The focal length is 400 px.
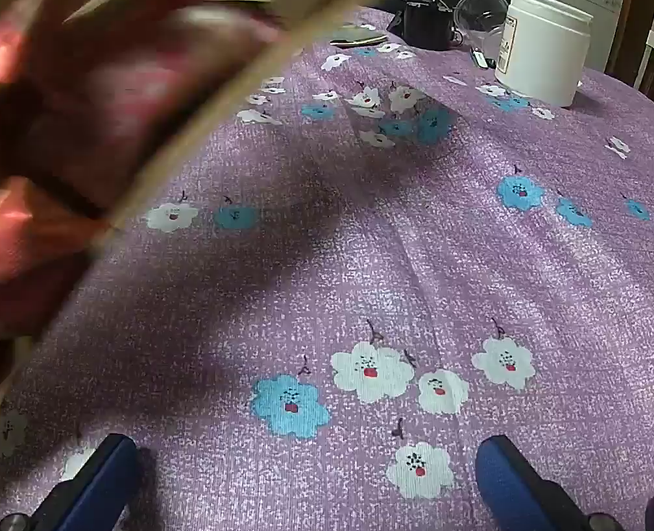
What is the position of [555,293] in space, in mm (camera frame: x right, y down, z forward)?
(100, 9, 155)

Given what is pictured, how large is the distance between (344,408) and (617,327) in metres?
0.127

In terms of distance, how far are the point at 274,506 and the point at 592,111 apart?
1.456 ft

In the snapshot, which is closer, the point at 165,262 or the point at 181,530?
the point at 181,530

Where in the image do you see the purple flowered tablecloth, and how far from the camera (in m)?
(377, 275), 0.156 m

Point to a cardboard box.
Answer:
[213,107]

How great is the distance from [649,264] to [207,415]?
0.779 feet

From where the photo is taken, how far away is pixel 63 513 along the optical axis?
58mm

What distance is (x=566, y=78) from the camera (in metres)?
0.298

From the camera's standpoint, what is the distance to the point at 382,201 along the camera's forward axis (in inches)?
7.33

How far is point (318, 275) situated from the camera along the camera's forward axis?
6.07 inches

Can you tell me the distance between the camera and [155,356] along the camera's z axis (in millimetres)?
127

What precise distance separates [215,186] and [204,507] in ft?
0.487

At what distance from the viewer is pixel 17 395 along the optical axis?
11.1 cm

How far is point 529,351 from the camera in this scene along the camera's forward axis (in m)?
0.134

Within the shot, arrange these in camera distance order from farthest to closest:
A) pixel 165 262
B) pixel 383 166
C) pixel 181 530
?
pixel 383 166 > pixel 165 262 > pixel 181 530

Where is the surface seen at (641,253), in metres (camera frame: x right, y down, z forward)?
(0.185, -0.015, 0.180)

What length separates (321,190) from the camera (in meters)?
0.190

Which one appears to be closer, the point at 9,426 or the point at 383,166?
the point at 9,426
